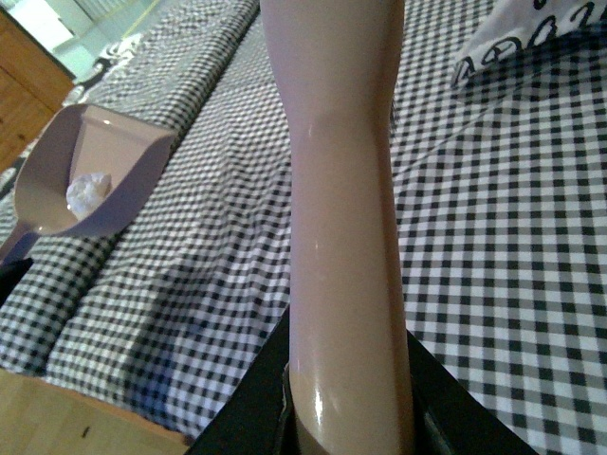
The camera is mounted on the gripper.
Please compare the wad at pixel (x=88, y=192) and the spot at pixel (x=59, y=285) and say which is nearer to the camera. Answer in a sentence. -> The wad at pixel (x=88, y=192) is nearer the lens.
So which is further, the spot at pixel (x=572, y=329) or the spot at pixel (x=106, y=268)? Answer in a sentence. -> The spot at pixel (x=106, y=268) is the farther one.
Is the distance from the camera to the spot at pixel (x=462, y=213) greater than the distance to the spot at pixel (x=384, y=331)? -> Yes
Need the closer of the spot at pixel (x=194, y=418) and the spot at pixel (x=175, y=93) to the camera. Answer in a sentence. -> The spot at pixel (x=194, y=418) is in front.
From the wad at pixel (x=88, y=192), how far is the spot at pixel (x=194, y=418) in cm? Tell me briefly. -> About 30.1 centimeters.
